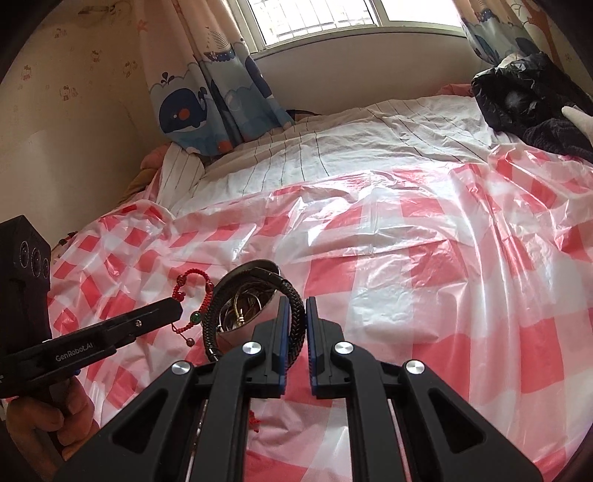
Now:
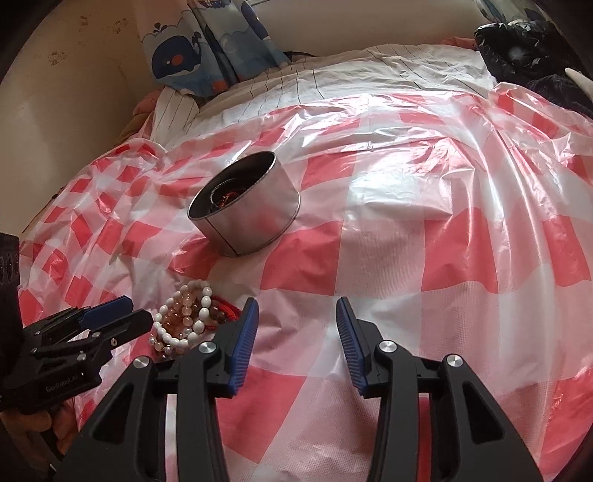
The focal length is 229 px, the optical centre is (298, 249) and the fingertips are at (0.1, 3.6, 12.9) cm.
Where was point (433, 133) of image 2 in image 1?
[431, 234]
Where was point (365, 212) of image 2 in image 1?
[362, 336]
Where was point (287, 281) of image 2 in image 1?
[292, 395]
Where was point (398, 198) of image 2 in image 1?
[392, 320]
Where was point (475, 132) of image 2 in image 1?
[473, 222]
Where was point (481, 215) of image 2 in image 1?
[465, 339]
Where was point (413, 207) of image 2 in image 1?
[405, 330]
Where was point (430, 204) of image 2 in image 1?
[420, 327]
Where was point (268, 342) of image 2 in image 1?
[277, 439]
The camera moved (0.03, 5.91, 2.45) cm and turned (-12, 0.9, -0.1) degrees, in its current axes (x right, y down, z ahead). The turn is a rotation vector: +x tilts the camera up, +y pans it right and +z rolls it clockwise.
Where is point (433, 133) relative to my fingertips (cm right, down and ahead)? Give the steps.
Match in image 1: (431, 234)
Lens distortion: too large to triangulate
Estimated depth ≈ 18.9 cm
Right of the camera ≈ 14.3 cm
Down from the camera ≈ -12.3 cm
From the fingertips = (right, down, depth) - fingertips = (14.3, -12.3, 18.9) - (0.1, 3.6, 12.9) = (14.2, -15.9, 6.0) cm
Between the fingers? no
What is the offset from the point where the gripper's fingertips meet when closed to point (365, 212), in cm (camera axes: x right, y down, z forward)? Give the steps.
Match in image 1: (362, 336)
Lens distortion: too large to triangulate
Estimated depth ≈ 16.0 cm
Right of the camera ≈ 4.9 cm
Down from the camera ≈ -2.7 cm
From the fingertips = (right, down, depth) - fingertips = (4.9, -2.7, 16.0) - (0.1, 3.6, 12.9) = (4.8, -6.3, 3.1) cm
Between the fingers? no
